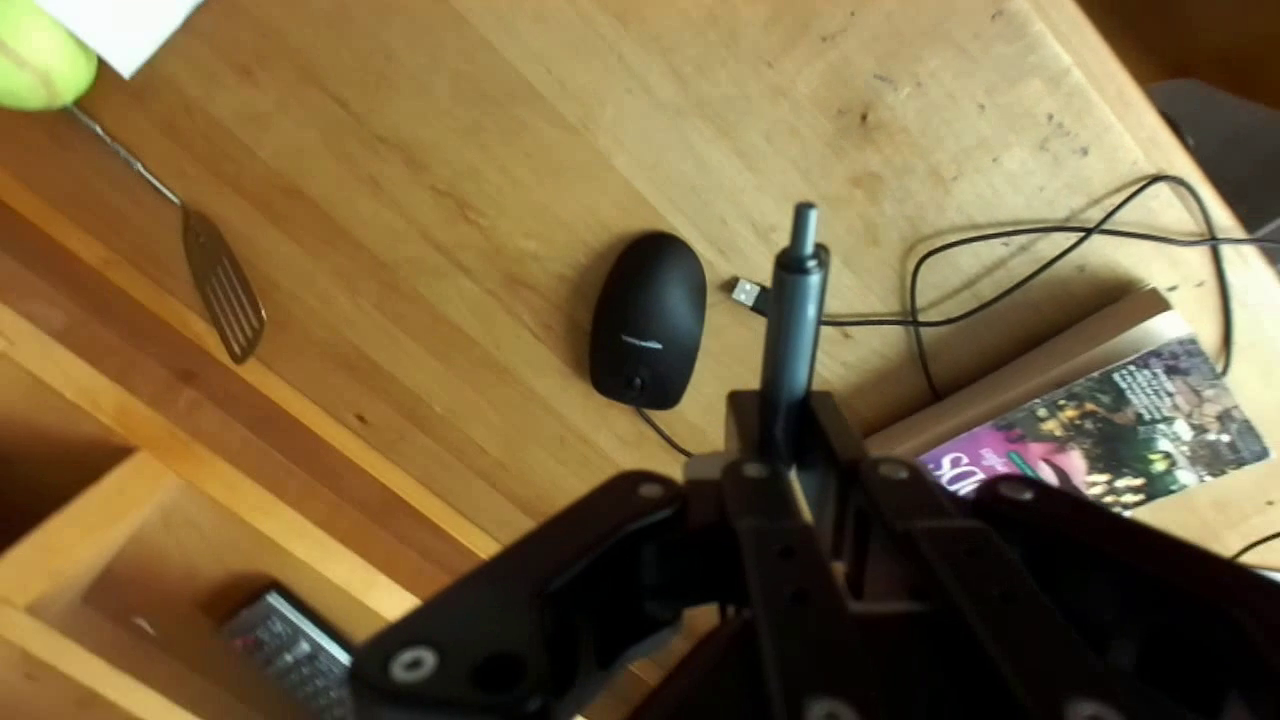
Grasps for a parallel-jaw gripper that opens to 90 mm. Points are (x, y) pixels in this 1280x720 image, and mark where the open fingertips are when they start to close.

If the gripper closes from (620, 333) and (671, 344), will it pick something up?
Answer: No

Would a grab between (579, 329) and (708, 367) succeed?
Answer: Yes

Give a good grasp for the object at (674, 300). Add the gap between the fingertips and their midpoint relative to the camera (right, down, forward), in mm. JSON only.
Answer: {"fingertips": [[579, 306], [720, 339]], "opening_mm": 80, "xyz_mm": [2, -22, 406]}

